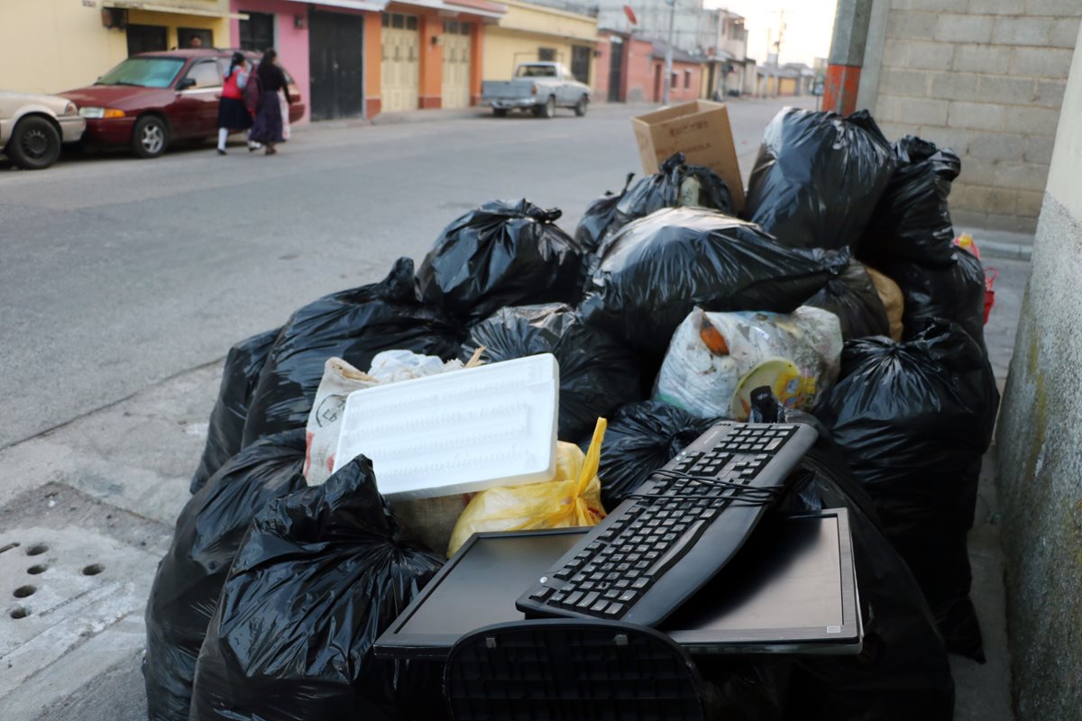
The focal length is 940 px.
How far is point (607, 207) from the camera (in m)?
4.004
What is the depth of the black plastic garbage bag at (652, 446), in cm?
219.5
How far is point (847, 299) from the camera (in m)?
3.002
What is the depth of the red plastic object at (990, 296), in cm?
452.0
